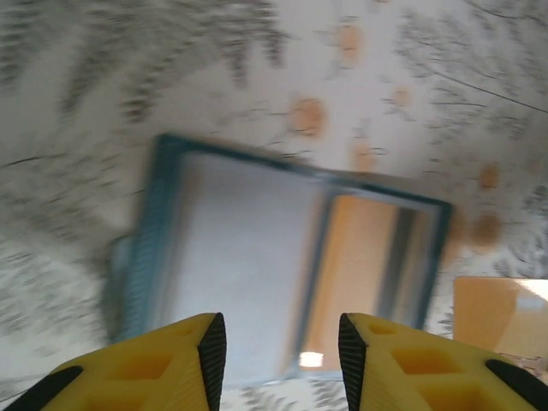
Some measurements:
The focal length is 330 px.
Prompt: What's the depth of the spot at pixel (x=319, y=66) in this frame? [metres] Roughly is fine. Format: JSON
Response: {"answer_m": 0.15}

Prompt: camera to the spot at pixel (x=340, y=62) distance pls
[metres] Roughly is fine. Format: JSON
Response: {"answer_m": 0.16}

Prompt: The spot at pixel (x=241, y=177) to the spot at pixel (x=525, y=357), how far? [metres] Roughly is fine. Format: JSON
Response: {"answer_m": 0.14}

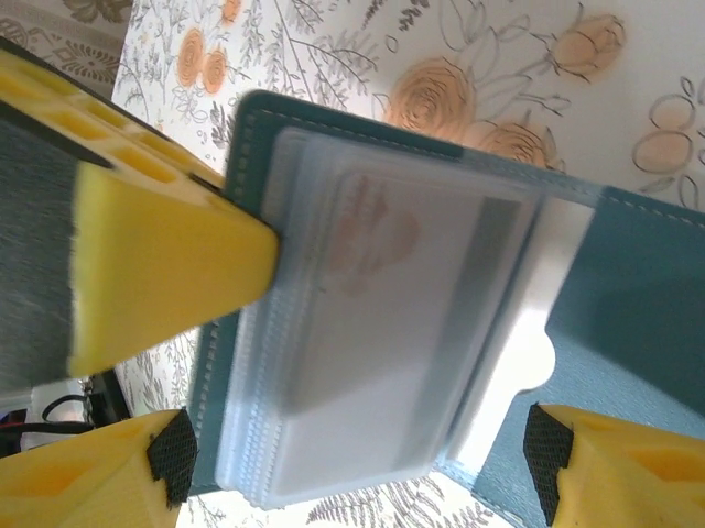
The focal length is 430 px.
Prompt: What's the depth of the spot at pixel (x=404, y=342) in this frame? [metres] Roughly is fine. Format: JSON
Response: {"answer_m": 0.11}

Prompt: camera to the spot at pixel (x=79, y=446) distance pls
[metres] Roughly is fine. Format: JSON
Response: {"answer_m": 0.07}

Prompt: The spot at pixel (x=299, y=411) to the spot at pixel (x=64, y=129), how far? [metres] Roughly is fine. Format: JSON
Response: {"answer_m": 0.07}

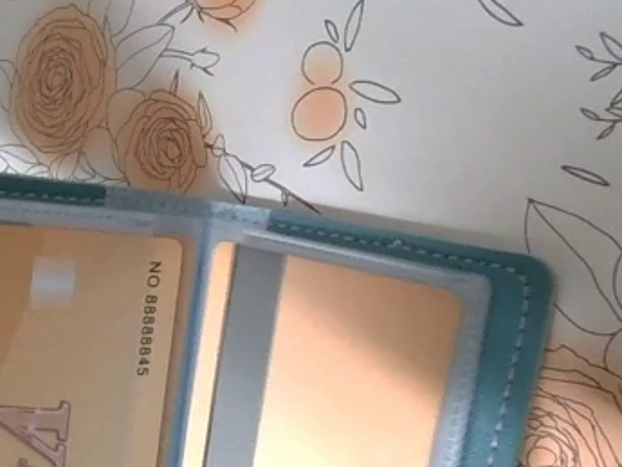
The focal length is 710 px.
Prompt: What's the depth of the spot at pixel (x=451, y=4) in this frame? [metres] Roughly is fine. Format: JSON
Response: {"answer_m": 0.13}

Prompt: camera to the spot at pixel (x=458, y=18) distance pls
[metres] Roughly is fine. Format: JSON
Response: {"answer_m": 0.13}

Prompt: The spot at pixel (x=276, y=224) to the spot at pixel (x=458, y=18), how far? [metres] Roughly is fine. Format: JSON
Response: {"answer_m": 0.05}

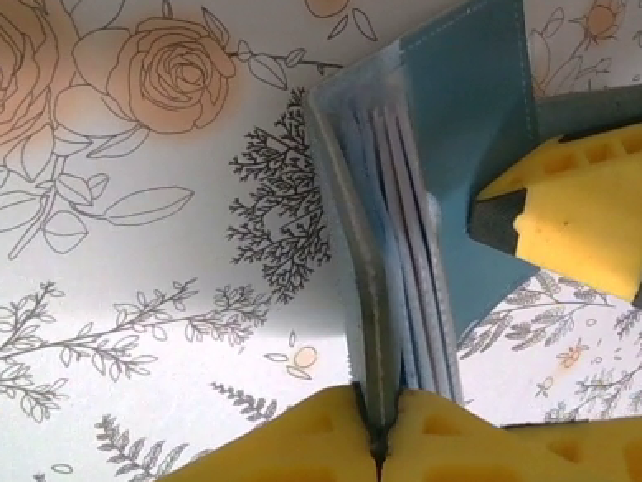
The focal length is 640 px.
Prompt: What's the depth of the spot at pixel (x=330, y=431) in this frame? [metres] Roughly is fine. Format: JSON
Response: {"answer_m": 0.08}

Prompt: camera to the spot at pixel (x=329, y=292) distance pls
[metres] Roughly is fine. Format: JSON
Response: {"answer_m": 0.19}

Prompt: The spot at pixel (x=621, y=284) to the spot at pixel (x=329, y=292), how far? [metres] Roughly is fine. Format: JSON
Response: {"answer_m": 0.09}

